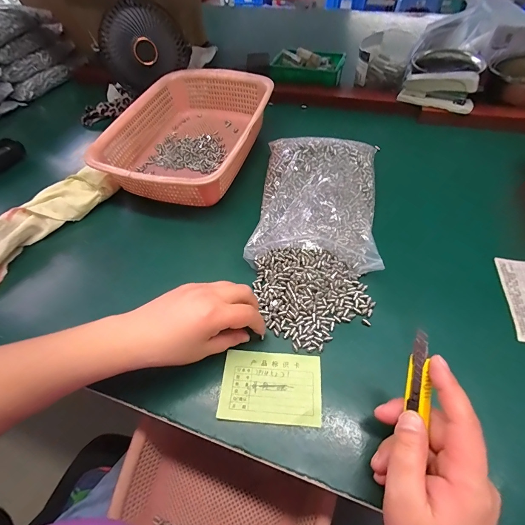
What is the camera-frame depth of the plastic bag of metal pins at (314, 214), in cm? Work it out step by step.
Edge pixels: (243, 257), (380, 257)
Actual size across the view ≈ 18.8 cm
Size in pixels = 380 − 243 = 137 px
Focal length ≈ 300 px
Depth = focal length × actual size / size in pixels = 300 × 18.8 / 137 = 41.2 cm
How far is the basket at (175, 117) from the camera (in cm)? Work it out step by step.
Edge pixels: (90, 145), (253, 145)
Actual size across the view ≈ 27.1 cm
Size in pixels = 253 − 90 = 163 px
Depth = focal length × actual size / size in pixels = 300 × 27.1 / 163 = 49.9 cm
